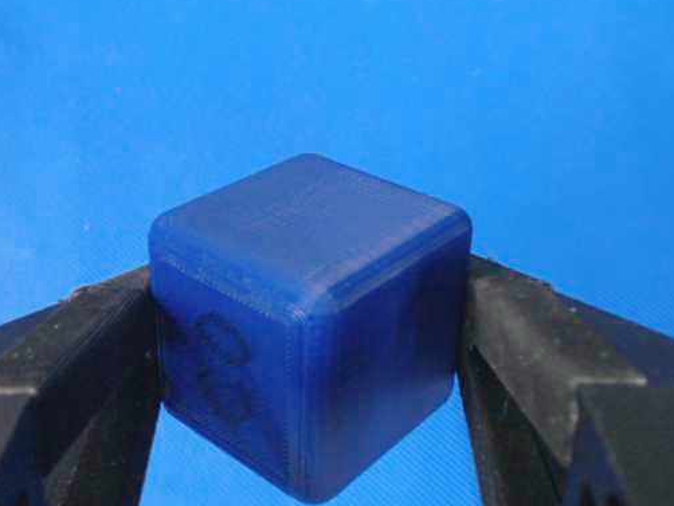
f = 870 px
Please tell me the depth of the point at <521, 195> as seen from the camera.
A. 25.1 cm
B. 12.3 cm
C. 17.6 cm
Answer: A
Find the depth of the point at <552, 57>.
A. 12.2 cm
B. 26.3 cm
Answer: B
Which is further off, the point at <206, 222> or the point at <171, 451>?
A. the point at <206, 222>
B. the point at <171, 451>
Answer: B
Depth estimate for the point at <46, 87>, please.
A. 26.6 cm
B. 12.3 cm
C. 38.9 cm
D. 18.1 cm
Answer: A
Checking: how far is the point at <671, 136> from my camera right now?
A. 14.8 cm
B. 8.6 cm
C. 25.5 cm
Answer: C
